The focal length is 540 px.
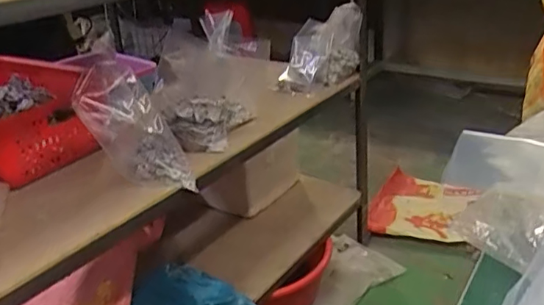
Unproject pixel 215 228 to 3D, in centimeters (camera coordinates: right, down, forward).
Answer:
(-15.5, 20.8, 145.8)

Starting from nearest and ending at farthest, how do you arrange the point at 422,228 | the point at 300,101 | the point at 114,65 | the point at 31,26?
1. the point at 114,65
2. the point at 300,101
3. the point at 422,228
4. the point at 31,26

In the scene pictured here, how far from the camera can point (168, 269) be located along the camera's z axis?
1.149 metres

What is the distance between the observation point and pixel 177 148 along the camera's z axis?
3.328 feet

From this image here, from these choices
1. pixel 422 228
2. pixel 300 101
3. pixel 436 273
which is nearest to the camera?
pixel 300 101

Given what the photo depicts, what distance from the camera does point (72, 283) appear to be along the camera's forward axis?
1.270 meters

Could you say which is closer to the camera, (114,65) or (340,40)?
(114,65)

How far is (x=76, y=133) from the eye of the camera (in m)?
1.026

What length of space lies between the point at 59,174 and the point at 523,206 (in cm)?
80.2

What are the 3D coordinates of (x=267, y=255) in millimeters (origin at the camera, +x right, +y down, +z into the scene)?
(-12, 266, 1382)

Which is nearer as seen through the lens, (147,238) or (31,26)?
(147,238)

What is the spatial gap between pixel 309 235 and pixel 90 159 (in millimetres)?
659

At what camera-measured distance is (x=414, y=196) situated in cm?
184.0

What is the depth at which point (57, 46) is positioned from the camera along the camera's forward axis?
1.961m

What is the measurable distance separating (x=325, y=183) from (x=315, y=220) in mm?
163

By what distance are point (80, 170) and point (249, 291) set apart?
524 millimetres

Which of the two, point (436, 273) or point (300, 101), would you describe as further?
point (436, 273)

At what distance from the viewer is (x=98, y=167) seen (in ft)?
3.243

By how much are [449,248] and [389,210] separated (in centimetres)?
25.0

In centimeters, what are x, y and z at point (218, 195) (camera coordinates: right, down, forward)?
(-15.3, 12.4, 153.3)

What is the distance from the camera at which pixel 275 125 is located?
1178 mm

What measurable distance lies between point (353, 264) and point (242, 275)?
386 millimetres

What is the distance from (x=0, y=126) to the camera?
0.983m
